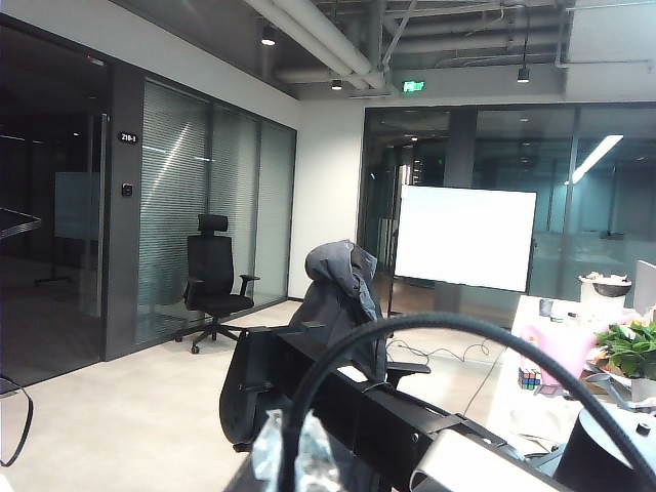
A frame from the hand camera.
Input: Point (49,118) is how far from the camera?
Output: 3.15 meters
Input: How far from the camera would you say point (414,161) is?
Output: 4.85 meters
Input: Depth of point (220,300) from the viewer?
Output: 3.31 meters
Input: Tell me how far into the scene point (371,114) sits, measured from the camera.
Output: 4.89 meters
Input: Quick one: how much further out is point (341,313) than point (615,469)?
Output: 1.25 meters
Input: How far is point (80,449) from me, looking through this camera?
Output: 2.03 meters
